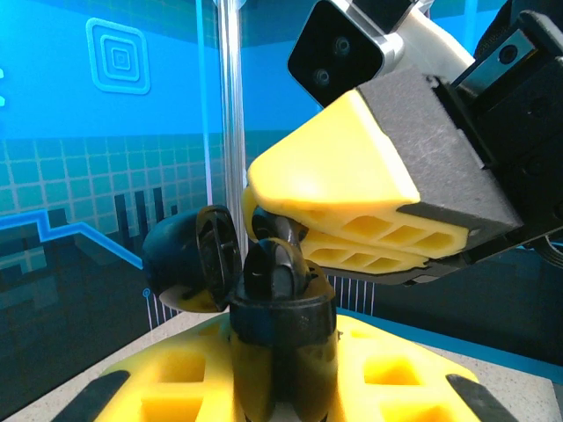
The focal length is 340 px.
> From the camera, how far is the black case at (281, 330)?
5 centimetres.
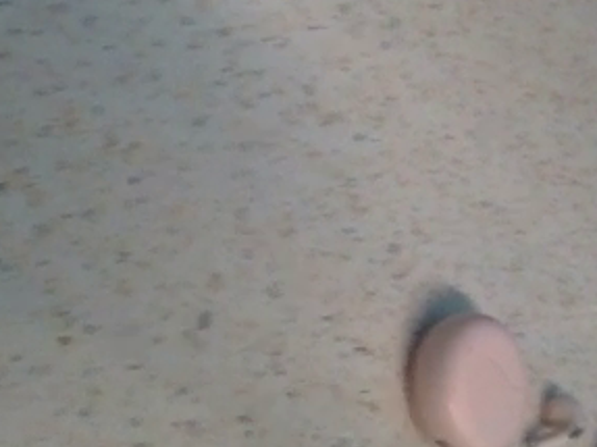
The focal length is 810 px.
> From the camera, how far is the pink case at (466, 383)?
26 centimetres.
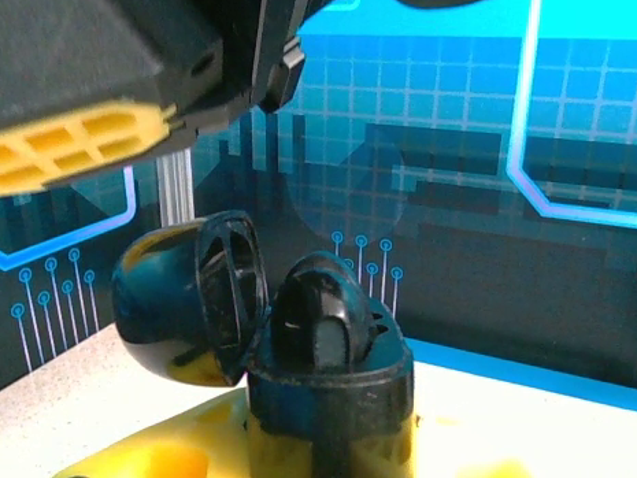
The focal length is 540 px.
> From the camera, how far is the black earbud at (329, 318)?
6 centimetres.
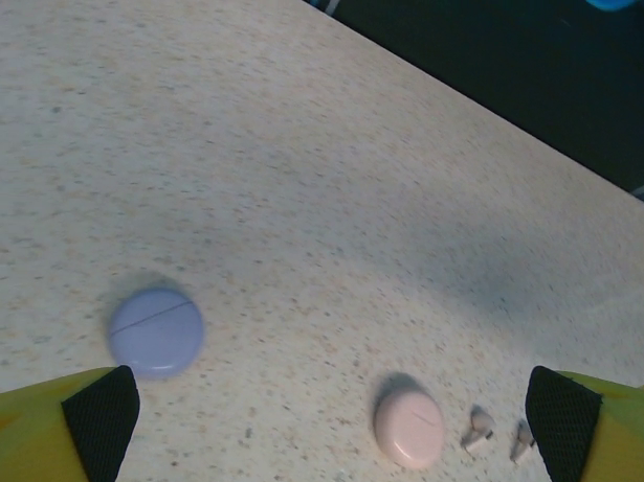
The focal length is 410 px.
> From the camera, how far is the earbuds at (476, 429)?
30 centimetres.
